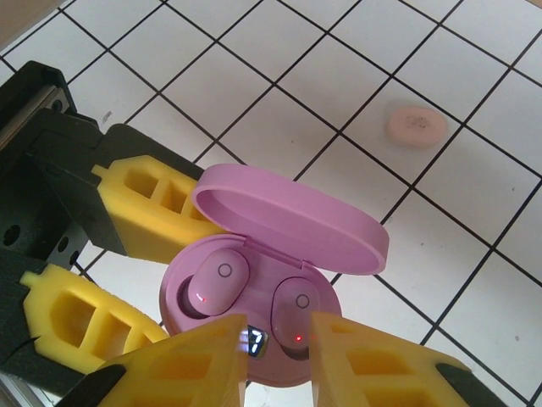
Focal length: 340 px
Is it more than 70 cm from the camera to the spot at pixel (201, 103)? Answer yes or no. No.
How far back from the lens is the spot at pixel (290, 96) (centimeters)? 39.8 cm.
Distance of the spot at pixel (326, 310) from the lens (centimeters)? 11.0 cm.
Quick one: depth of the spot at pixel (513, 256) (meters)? 0.334 m.
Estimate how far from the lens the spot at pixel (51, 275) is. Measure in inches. 3.3 in.
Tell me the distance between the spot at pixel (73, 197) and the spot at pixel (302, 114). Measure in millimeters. 315 mm.
